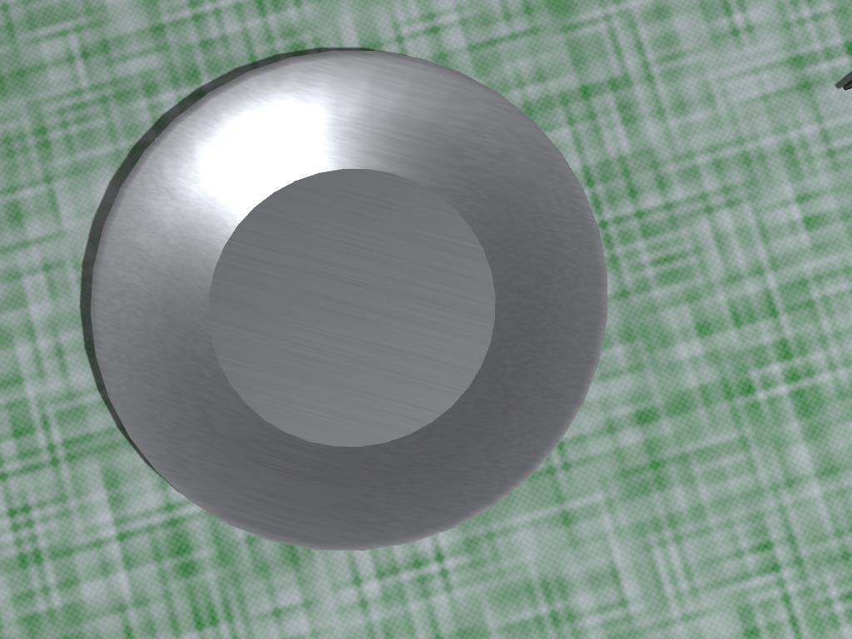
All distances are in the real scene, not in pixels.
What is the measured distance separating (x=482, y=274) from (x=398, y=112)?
65 mm

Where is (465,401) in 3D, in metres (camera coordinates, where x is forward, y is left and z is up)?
(0.789, -0.014, -0.028)

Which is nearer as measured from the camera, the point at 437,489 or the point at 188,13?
the point at 437,489

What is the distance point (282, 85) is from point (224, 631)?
0.19 metres

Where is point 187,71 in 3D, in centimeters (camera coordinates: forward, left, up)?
(82.9, 8.7, 9.0)

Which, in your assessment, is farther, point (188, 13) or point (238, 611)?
point (188, 13)

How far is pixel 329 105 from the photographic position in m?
0.81

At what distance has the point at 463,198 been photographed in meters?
0.81

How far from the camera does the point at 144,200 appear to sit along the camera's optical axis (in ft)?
2.62

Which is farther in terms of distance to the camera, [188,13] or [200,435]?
[188,13]

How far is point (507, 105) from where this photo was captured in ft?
2.62

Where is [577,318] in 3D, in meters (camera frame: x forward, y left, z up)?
(0.783, -0.052, 0.000)

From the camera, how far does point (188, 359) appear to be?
2.604ft

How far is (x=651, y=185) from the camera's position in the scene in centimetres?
81.2

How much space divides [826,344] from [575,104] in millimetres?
124

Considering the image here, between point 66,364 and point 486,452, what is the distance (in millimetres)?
153

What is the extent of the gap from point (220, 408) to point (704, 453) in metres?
0.17

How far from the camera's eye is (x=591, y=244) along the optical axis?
30.95 inches

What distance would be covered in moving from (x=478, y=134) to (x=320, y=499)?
0.462 ft

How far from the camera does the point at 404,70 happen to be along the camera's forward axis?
2.642 ft

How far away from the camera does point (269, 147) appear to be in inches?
31.90
